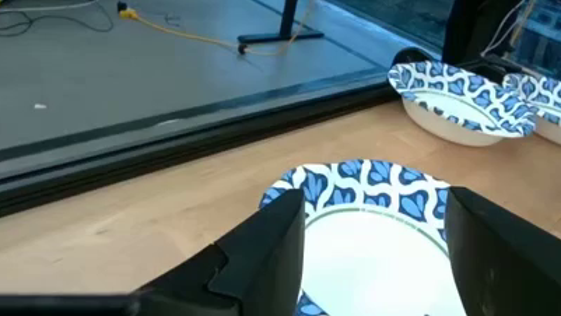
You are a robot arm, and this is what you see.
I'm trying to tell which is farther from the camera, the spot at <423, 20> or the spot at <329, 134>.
spot at <423, 20>
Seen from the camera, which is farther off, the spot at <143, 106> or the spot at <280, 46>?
spot at <280, 46>
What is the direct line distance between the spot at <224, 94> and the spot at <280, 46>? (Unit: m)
0.78
